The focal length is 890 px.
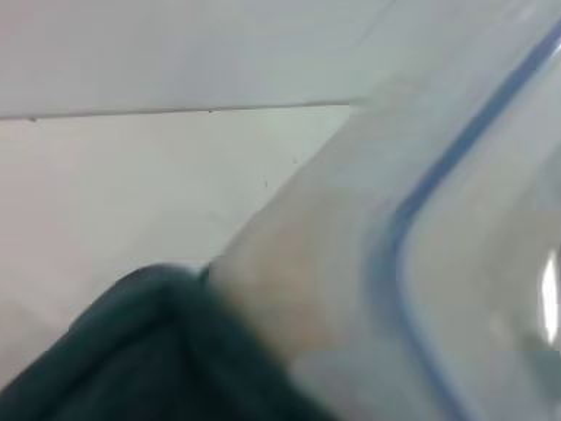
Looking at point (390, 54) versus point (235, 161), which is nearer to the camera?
point (235, 161)

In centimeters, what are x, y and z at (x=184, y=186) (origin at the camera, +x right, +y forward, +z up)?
(-5.2, 49.3, 1.3)

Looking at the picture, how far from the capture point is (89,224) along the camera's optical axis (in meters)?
0.430

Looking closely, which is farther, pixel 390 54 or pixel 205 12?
pixel 390 54

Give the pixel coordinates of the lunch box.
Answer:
(554, 263)

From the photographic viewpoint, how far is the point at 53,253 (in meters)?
0.405

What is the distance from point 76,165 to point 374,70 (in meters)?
0.282

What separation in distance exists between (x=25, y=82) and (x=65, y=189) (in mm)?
52

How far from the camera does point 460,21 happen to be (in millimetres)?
681

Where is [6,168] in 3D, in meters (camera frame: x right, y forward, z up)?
(-0.125, 0.421, 0.019)

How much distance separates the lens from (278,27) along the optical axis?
0.518 meters

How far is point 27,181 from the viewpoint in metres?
0.423

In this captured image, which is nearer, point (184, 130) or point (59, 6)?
point (59, 6)

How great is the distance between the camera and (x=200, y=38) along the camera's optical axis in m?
0.479

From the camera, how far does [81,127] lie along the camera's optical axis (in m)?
0.470

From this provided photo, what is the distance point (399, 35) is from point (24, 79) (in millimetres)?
301

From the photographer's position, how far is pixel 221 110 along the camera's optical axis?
565mm

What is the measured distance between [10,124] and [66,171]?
0.033 meters
